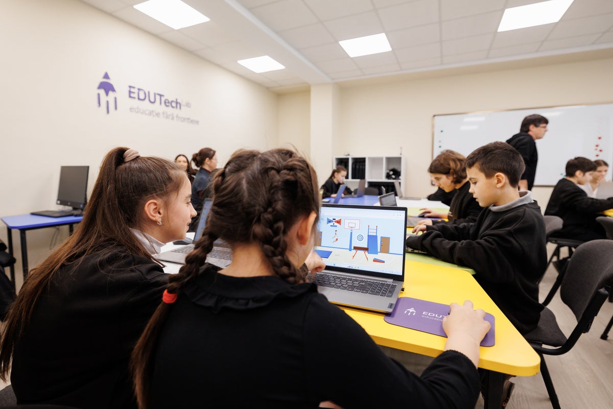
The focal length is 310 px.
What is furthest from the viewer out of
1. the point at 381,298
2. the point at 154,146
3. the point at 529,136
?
the point at 154,146

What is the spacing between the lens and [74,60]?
3.10 meters

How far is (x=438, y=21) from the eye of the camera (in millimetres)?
3508

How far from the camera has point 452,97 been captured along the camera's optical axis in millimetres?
5348

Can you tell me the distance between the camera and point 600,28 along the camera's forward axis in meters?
3.71

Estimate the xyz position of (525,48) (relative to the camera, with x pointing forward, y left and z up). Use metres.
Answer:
(4.24, -3.00, 2.14)

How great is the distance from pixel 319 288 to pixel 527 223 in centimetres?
90

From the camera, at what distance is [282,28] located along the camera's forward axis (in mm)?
3715

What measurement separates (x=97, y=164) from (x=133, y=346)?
3.39 m

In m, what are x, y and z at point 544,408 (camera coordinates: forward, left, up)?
(1.49, -1.15, -0.98)

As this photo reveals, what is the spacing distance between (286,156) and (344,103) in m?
5.92

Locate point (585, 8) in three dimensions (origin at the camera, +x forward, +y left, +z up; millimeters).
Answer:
(3270, -2944, 2065)

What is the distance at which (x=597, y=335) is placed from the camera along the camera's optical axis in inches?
85.0

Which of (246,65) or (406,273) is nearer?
(406,273)

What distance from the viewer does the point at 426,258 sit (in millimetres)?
1524

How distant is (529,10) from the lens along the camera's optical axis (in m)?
3.33

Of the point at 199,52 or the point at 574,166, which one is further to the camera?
the point at 199,52

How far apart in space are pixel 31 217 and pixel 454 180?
3.57 metres

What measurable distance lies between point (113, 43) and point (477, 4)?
3916 mm

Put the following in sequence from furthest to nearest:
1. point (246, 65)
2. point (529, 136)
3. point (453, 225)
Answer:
1. point (246, 65)
2. point (529, 136)
3. point (453, 225)

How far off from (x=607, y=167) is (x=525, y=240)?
4741 mm

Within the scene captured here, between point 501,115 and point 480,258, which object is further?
point 501,115

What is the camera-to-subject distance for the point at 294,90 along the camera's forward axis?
6359mm
